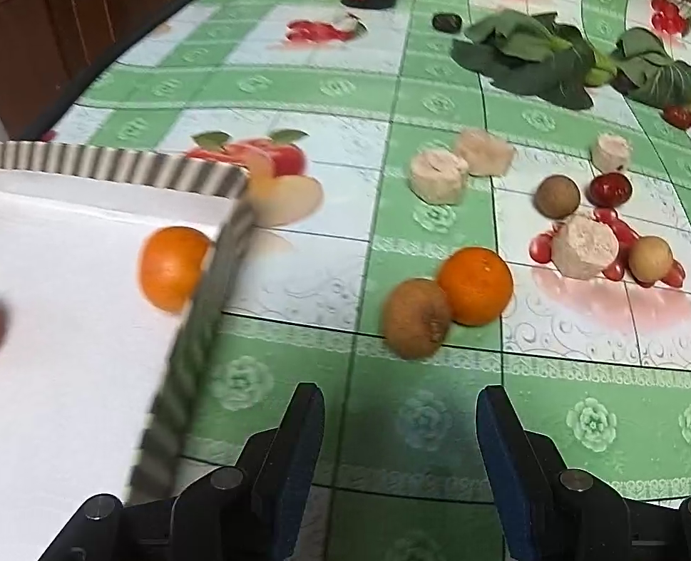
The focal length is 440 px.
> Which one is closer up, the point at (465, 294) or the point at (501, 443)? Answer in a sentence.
In the depth comparison of the point at (465, 294) and the point at (501, 443), the closer one is the point at (501, 443).
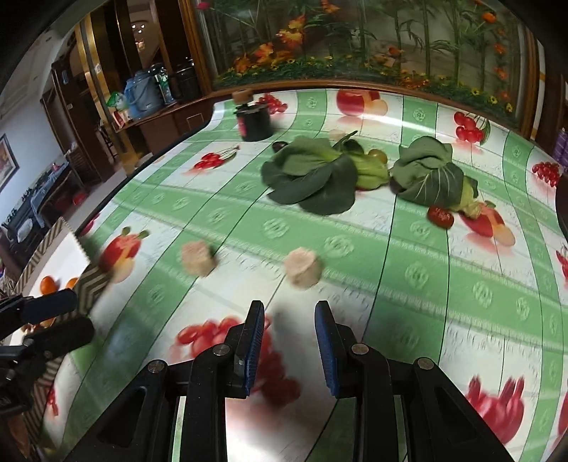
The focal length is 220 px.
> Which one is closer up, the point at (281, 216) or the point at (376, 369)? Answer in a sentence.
In the depth comparison of the point at (281, 216) and the point at (376, 369), the closer one is the point at (376, 369).
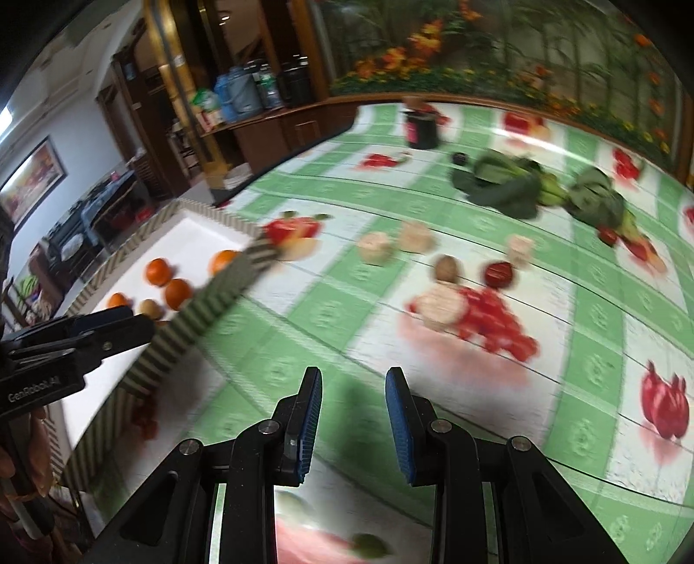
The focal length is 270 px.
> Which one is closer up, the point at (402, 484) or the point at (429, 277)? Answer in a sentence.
In the depth comparison of the point at (402, 484) and the point at (429, 277), the closer one is the point at (402, 484).
